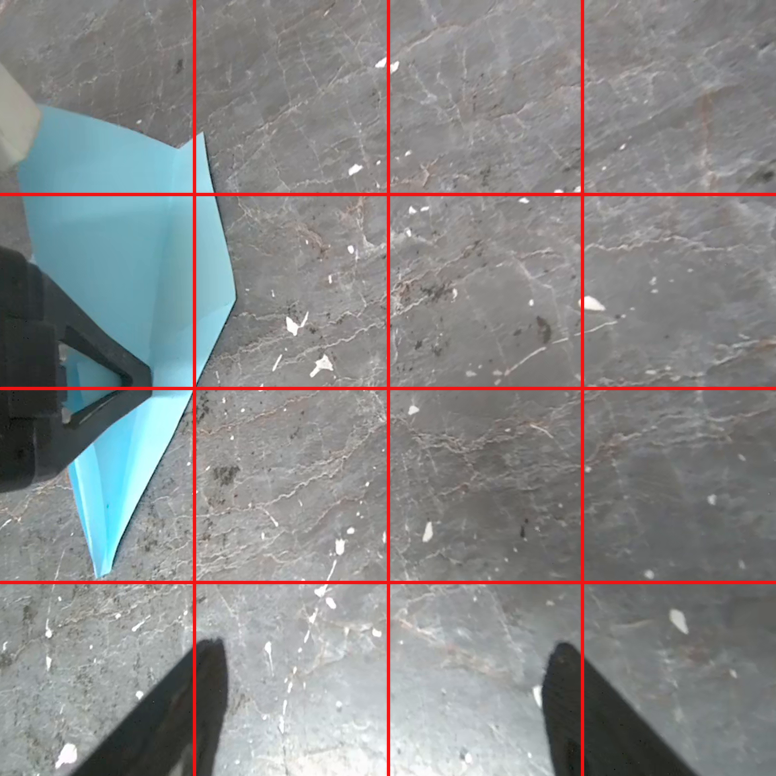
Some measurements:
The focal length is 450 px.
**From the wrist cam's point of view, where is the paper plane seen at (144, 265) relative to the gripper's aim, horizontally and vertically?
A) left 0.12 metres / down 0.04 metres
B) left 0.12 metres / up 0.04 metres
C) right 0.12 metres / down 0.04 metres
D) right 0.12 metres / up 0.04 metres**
B

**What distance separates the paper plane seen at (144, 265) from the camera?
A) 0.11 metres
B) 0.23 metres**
B

